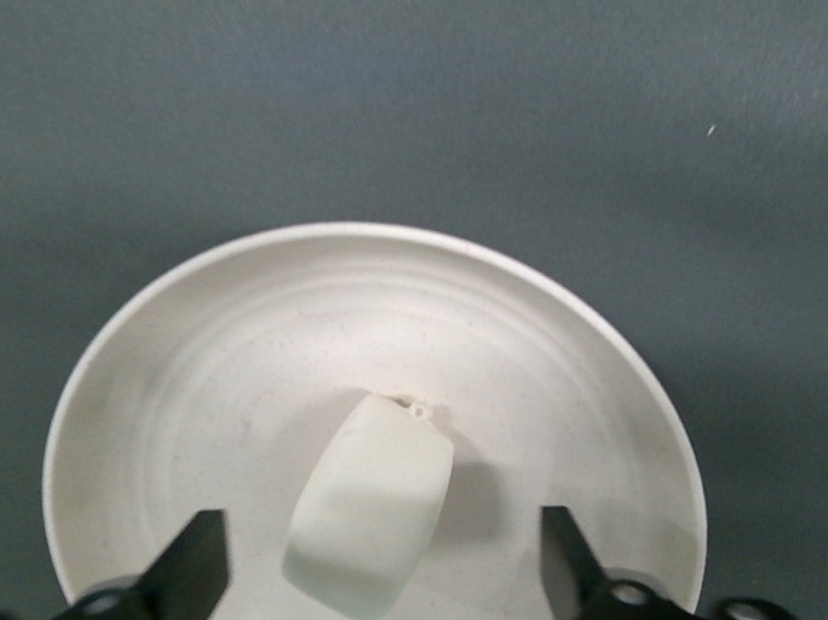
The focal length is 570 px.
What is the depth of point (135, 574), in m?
0.193
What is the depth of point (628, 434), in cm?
17.0
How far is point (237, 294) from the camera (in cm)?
17.0
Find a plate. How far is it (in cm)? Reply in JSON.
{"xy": [208, 400], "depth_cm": 18.2}
